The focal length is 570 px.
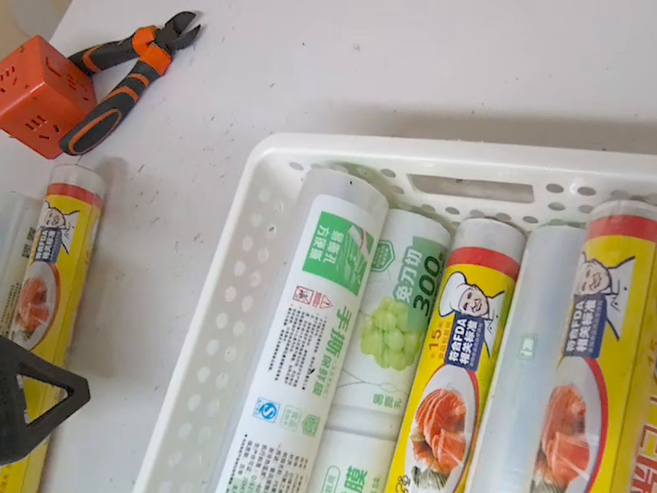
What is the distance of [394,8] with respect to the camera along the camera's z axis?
45.3 cm

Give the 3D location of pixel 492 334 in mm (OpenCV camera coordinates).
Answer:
(86, 43, 284)

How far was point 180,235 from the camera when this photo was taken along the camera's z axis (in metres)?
0.454

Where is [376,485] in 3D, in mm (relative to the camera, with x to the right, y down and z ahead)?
(25, 114, 278)

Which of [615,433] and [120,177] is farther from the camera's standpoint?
[120,177]

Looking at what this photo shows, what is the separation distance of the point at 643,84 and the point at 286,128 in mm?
247

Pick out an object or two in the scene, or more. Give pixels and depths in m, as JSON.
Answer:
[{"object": "loaded white basket", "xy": [195, 370], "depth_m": 0.312}]

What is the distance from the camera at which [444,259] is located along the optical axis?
1.047ft

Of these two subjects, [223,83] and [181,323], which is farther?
[223,83]

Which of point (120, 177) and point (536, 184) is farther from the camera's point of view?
point (120, 177)

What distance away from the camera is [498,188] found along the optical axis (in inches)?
11.20

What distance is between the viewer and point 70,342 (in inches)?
17.98

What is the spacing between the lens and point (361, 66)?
0.443 metres

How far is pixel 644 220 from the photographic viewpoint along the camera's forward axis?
0.235 m

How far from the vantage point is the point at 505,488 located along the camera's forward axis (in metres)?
0.247

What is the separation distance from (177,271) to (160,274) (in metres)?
0.015

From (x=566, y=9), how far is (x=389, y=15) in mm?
130

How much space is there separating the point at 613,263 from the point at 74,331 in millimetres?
395
